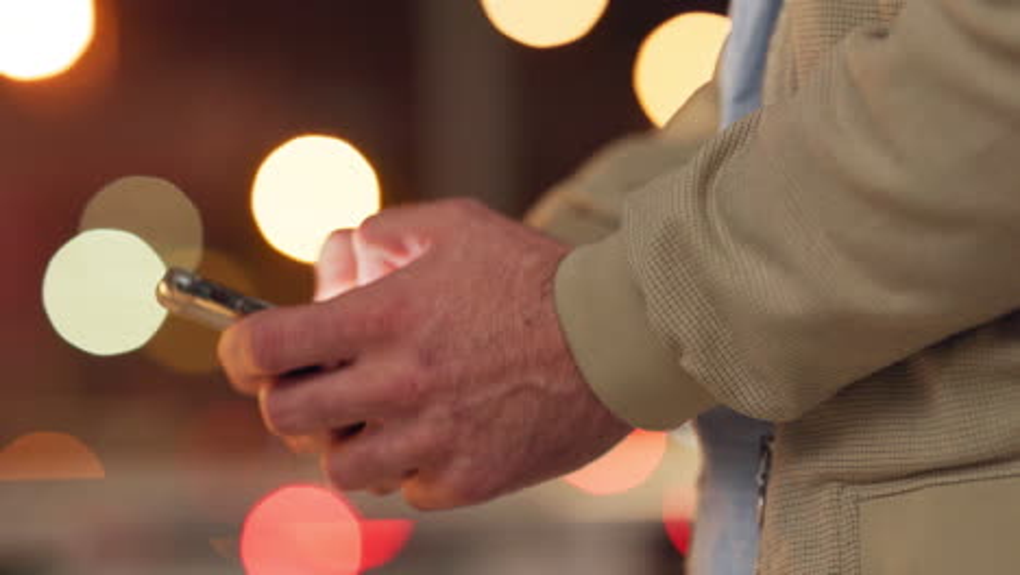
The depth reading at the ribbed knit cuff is 946 mm.
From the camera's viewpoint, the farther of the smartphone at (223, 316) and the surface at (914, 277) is the smartphone at (223, 316).
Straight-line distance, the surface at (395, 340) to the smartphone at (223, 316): 98 mm.
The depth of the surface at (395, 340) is 972 mm.
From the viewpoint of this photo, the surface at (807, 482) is 915 mm away.
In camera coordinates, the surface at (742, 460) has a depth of 1073 mm.
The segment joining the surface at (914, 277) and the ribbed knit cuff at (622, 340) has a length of 134 mm.
